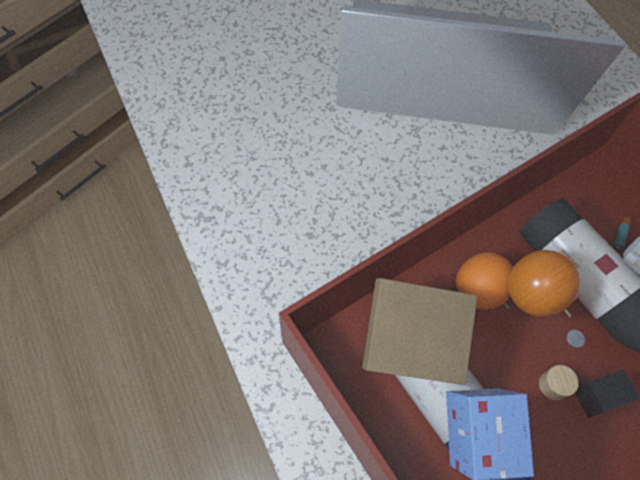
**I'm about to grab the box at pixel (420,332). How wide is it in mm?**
Somewhere near 119 mm.

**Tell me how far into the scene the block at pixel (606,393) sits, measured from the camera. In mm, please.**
Maybe 690 mm.

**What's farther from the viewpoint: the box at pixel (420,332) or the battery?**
It's the battery.

